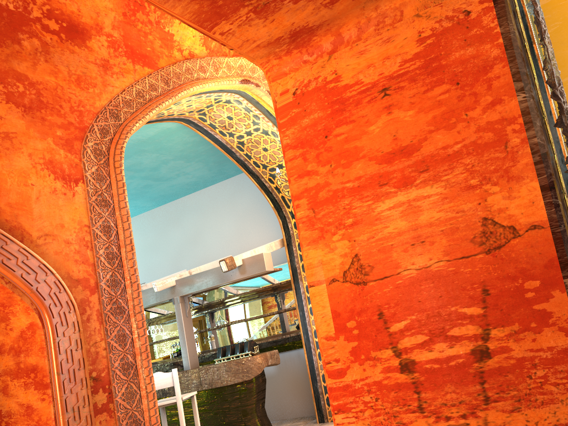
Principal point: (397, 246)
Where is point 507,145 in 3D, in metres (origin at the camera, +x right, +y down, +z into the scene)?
(0.41, -0.38, 1.79)

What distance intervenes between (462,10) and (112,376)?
3.25 m

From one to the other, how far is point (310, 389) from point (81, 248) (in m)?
5.19

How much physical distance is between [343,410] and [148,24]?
418 cm

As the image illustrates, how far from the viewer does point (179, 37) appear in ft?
15.3

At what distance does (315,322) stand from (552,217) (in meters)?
1.10

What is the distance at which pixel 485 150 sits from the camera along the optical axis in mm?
1820

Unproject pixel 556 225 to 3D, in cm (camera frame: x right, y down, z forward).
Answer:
(57, -8, 171)

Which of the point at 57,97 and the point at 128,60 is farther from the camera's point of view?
the point at 128,60

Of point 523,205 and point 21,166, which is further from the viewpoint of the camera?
point 21,166

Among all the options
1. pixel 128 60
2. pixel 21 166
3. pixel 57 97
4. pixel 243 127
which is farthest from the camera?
pixel 243 127

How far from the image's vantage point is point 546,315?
1713mm

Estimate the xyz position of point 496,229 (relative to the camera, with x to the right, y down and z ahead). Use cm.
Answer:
(37, -6, 179)

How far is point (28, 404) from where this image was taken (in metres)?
3.04

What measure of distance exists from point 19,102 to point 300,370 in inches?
227

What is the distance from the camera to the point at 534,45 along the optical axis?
5.29 m

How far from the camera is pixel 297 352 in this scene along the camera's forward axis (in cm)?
804

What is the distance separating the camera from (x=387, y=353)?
1.96 meters

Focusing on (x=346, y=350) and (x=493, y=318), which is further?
(x=346, y=350)

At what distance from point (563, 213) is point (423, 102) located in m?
0.72

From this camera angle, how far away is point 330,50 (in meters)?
2.09

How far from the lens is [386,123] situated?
1.99 meters

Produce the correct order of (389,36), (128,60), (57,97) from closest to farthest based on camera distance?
(389,36), (57,97), (128,60)
